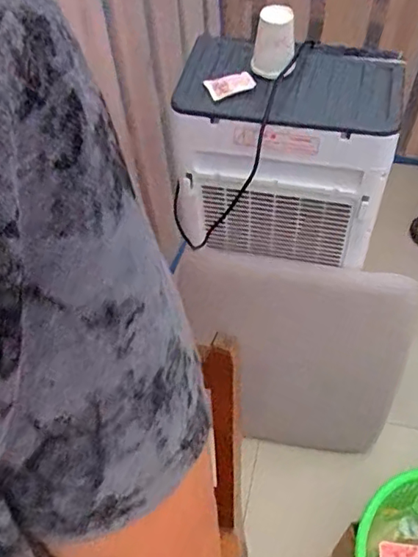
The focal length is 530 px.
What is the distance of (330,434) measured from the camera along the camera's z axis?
1243 millimetres

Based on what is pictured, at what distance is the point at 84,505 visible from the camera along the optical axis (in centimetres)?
20.0

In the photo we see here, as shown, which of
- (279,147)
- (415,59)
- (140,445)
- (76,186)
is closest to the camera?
(76,186)

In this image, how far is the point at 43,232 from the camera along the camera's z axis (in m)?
0.148

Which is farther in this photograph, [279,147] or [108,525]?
[279,147]

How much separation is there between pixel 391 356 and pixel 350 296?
6.69 inches

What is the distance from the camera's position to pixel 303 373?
1.208 metres

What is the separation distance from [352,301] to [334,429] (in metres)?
0.359

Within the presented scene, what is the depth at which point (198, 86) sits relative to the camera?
897 millimetres

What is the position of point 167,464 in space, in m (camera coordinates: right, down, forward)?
(-0.017, 0.079, 0.221)

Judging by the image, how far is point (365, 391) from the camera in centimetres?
116.8

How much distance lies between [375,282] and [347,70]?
37.8 centimetres

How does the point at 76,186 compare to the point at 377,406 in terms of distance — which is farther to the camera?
the point at 377,406

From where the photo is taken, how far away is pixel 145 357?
0.632 ft

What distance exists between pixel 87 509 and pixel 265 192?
2.673ft

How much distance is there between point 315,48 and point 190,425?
0.879 metres

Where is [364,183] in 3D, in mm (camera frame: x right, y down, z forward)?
(251, -151, 875)

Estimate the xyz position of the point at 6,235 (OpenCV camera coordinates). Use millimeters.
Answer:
(-49, -10, 133)

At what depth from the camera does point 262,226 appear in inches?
40.43

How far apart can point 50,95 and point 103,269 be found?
0.052m

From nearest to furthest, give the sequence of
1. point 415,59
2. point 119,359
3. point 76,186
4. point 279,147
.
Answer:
point 76,186, point 119,359, point 279,147, point 415,59

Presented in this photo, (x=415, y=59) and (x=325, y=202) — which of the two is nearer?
(x=325, y=202)

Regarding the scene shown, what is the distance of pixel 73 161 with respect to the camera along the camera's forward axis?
0.151 metres
